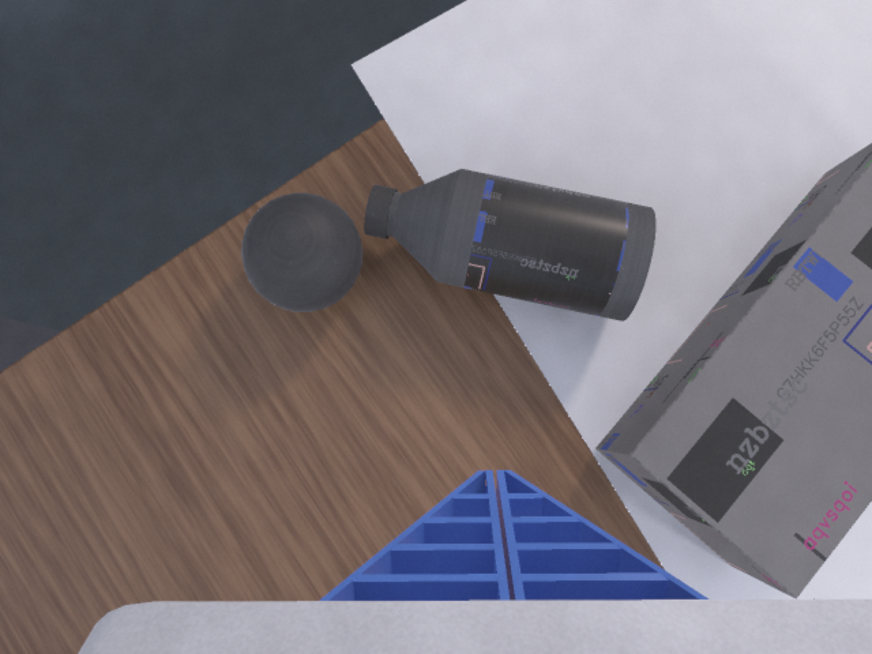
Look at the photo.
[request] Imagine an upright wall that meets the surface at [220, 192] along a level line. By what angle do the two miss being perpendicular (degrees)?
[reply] 90
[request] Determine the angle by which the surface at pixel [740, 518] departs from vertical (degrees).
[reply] 90
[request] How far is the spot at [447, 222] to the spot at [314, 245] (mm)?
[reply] 73
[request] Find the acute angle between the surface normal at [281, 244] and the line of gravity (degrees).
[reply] 10
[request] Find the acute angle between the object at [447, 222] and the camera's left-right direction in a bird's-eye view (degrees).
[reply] 12
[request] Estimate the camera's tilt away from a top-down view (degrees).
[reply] 8
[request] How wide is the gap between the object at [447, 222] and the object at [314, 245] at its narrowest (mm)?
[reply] 3
